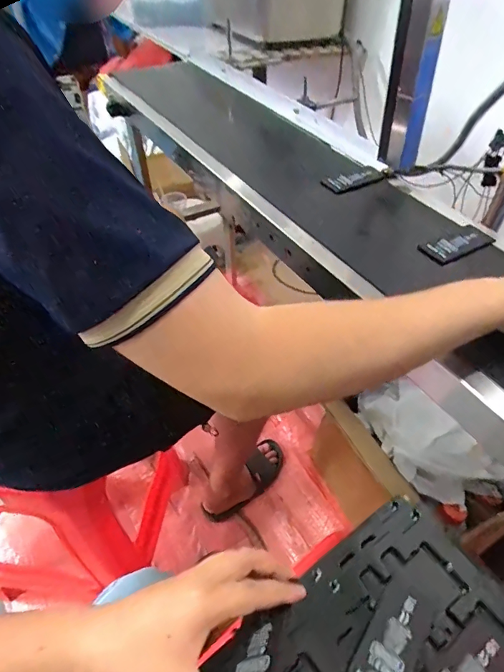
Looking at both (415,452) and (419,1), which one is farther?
(415,452)

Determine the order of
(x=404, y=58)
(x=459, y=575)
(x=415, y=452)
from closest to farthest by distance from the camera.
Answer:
(x=459, y=575)
(x=404, y=58)
(x=415, y=452)

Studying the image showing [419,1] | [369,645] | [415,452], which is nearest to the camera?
[369,645]

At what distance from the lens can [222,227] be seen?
165.8 centimetres

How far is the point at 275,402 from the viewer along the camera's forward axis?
33.1cm

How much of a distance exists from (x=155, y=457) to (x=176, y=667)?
0.919 m

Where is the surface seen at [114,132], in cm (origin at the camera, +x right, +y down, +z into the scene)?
(-51.4, -76.5, 167.6)

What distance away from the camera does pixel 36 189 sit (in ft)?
0.862

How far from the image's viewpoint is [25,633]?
0.268m

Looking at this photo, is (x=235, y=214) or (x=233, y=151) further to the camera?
(x=235, y=214)

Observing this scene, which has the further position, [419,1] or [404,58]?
[404,58]

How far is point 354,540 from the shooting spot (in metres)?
0.417

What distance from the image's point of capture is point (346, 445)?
3.509 feet

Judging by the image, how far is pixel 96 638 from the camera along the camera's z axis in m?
0.264

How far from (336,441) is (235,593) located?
82.7cm

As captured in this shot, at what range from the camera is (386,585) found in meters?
0.374

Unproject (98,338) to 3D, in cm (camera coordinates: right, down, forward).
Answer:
(-10.2, 0.2, 29.4)

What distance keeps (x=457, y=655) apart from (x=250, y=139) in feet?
3.996

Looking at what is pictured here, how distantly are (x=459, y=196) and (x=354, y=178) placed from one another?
0.863ft

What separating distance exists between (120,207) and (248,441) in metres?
0.675

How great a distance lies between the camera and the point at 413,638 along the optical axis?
0.344 metres

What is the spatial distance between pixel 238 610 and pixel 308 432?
0.908 meters

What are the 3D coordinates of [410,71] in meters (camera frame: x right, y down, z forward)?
(0.206, -0.343, 0.568)
